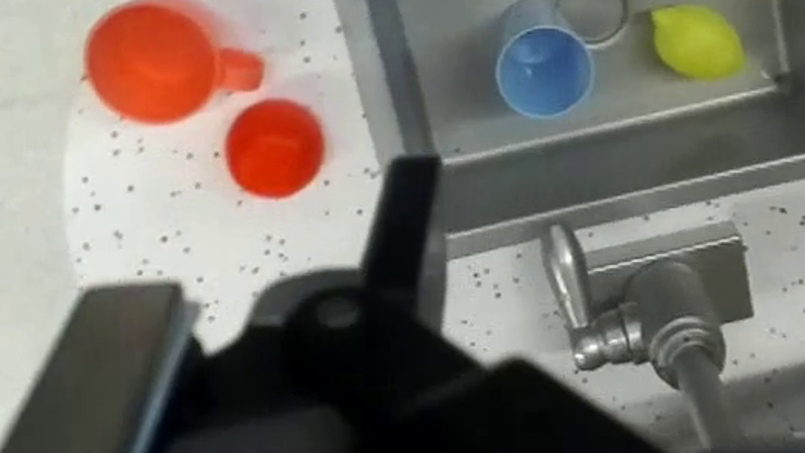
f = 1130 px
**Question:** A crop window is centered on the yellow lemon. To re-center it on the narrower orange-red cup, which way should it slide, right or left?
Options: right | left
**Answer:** left

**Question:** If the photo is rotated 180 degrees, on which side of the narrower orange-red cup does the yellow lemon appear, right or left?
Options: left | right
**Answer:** left

